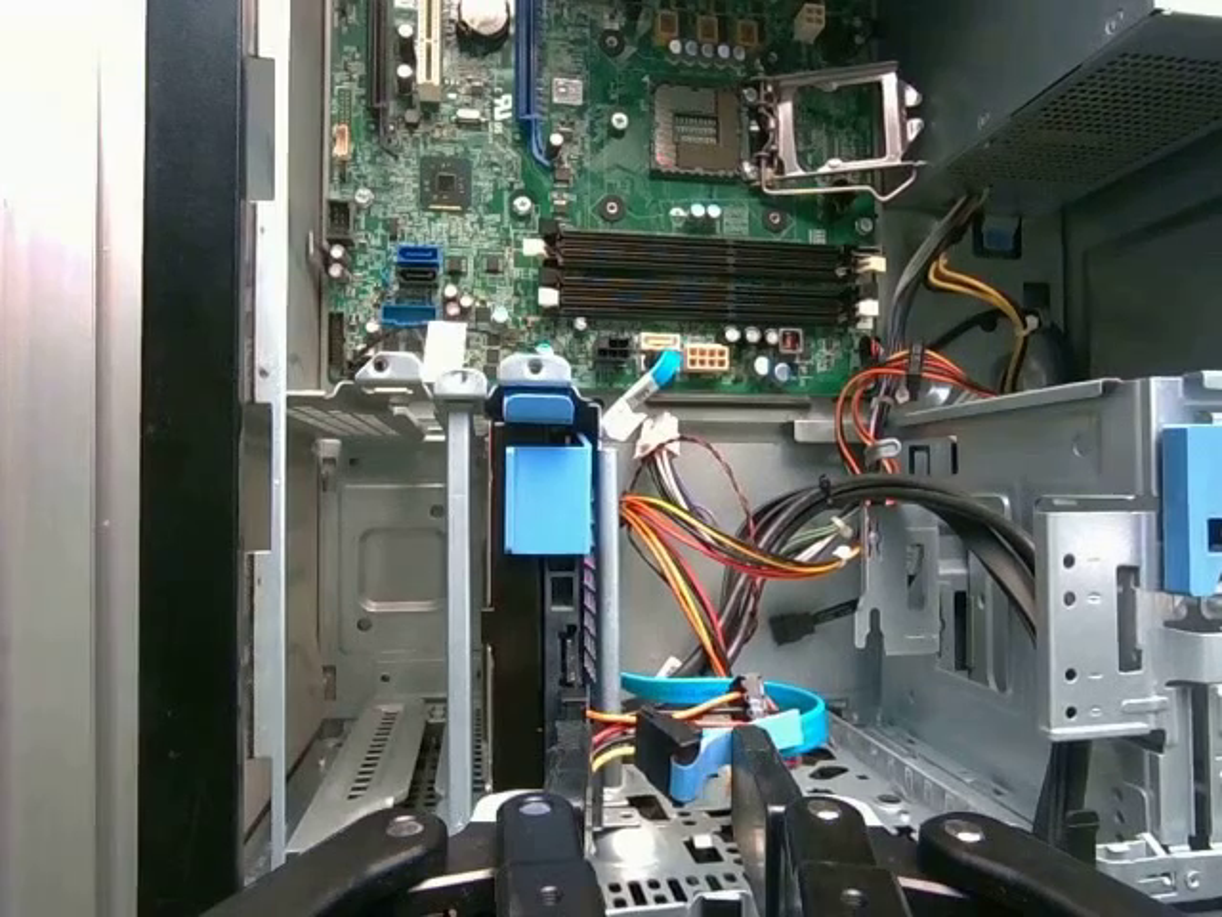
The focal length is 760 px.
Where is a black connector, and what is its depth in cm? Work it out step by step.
Pixel: (669, 740)
Endpoints: (647, 776), (675, 719)
Size in the image = √((675 - 647)² + (776 - 719)²) = 64 px
True size ≈ 1.3 cm
Depth = focal length × true size / size in the image = 760 × 1.3 / 64 = 15.4 cm
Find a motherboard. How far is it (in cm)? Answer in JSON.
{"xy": [541, 186], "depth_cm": 32.2}
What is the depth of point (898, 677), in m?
0.33
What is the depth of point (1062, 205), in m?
0.35
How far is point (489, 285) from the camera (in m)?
0.32
